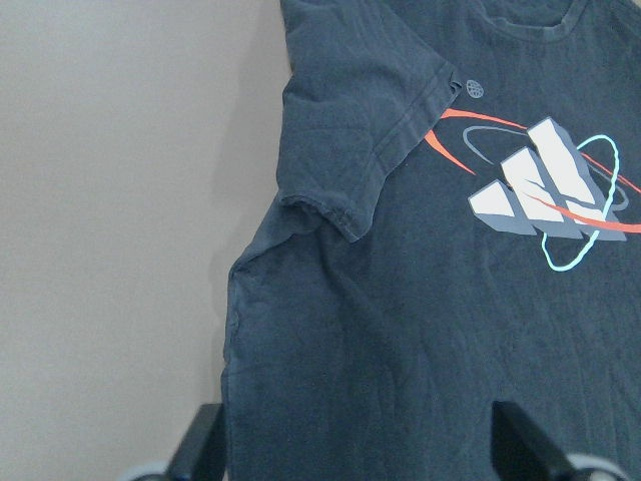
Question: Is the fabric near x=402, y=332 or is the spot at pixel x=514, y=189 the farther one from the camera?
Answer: The spot at pixel x=514, y=189.

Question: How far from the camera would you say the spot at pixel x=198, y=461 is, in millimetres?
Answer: About 111 millimetres.

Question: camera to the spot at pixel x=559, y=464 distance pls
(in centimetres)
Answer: About 10.5 centimetres.

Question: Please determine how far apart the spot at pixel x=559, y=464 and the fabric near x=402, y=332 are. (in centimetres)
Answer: About 18.0 centimetres.

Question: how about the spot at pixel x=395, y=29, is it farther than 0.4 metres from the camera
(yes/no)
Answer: No.

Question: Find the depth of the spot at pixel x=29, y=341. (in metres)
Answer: About 0.222 metres.

